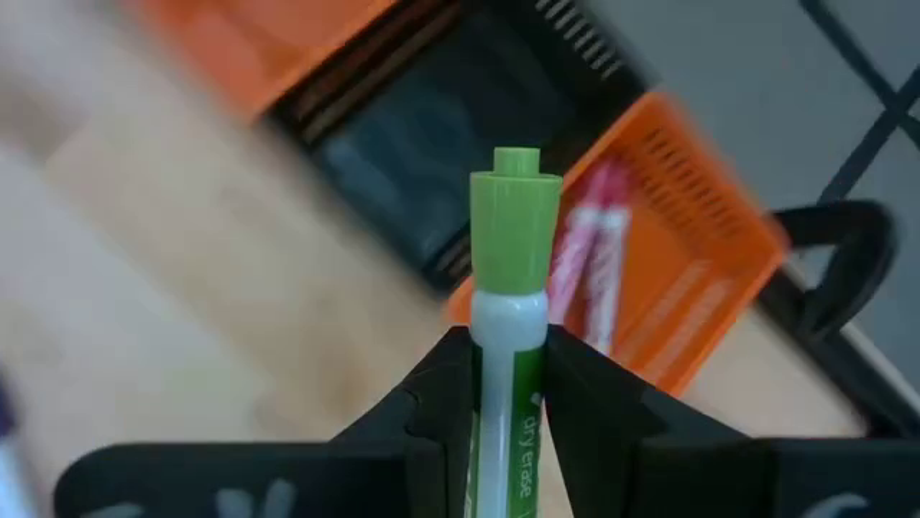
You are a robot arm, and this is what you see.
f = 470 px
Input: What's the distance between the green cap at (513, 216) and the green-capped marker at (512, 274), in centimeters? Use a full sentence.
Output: The direct distance between the green cap and the green-capped marker works out to 1.1 cm.
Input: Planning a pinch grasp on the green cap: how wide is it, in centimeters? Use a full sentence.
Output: To fit around the green cap, the fingers should spread 1.6 cm.
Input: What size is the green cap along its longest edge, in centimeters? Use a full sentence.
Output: The true length of the green cap, not its pixel size, is 2.8 cm.
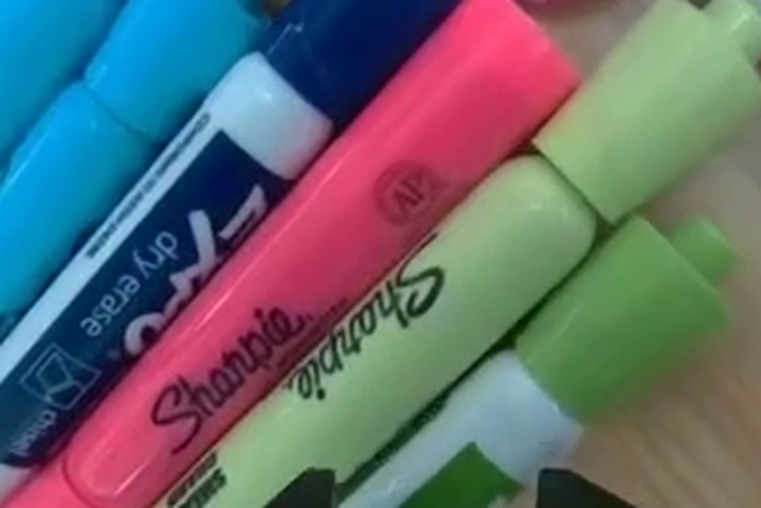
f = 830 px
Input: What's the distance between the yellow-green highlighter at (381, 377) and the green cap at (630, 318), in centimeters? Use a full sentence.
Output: The direct distance between the yellow-green highlighter and the green cap works out to 3.2 cm.
